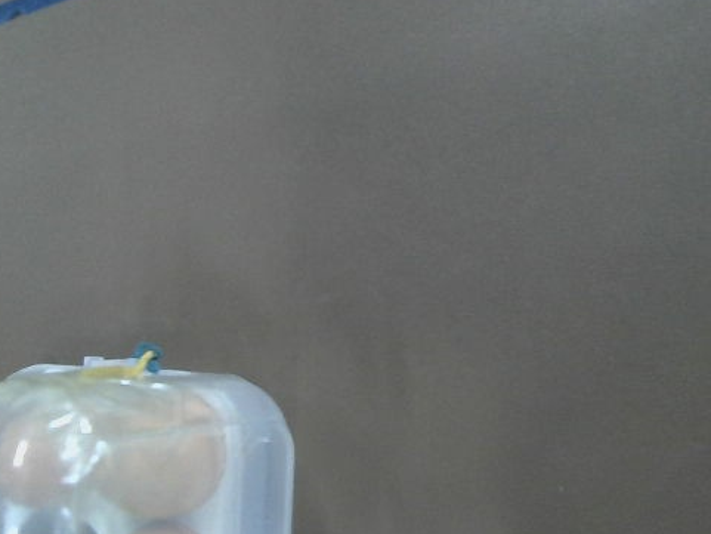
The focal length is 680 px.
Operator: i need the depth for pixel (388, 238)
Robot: Approximately 256 mm.
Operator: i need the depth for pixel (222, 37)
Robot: Approximately 289 mm.
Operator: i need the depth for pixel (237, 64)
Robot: Approximately 285 mm.
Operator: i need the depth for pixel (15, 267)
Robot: Approximately 309 mm.
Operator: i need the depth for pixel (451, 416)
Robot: Approximately 240 mm.
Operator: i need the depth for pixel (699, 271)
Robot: Approximately 221 mm.
